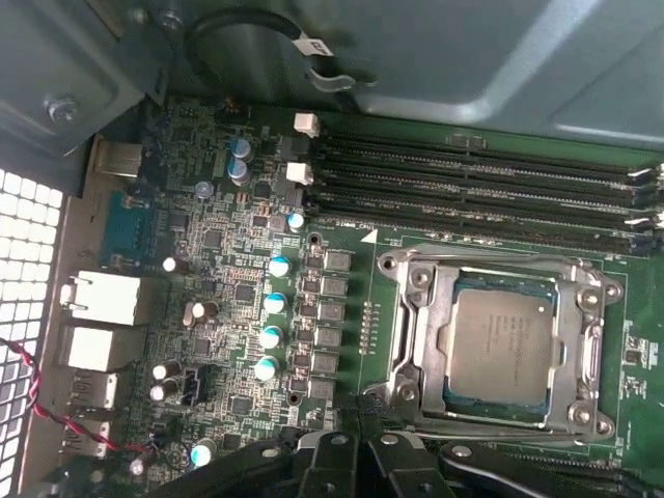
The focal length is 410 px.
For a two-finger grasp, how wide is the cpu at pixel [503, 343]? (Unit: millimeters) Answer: about 42 mm
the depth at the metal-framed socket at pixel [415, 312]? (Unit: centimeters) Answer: about 16.8 cm
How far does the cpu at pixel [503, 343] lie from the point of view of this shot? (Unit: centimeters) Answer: about 16.4 cm
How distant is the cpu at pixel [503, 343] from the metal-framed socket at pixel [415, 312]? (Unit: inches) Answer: about 1.5 in
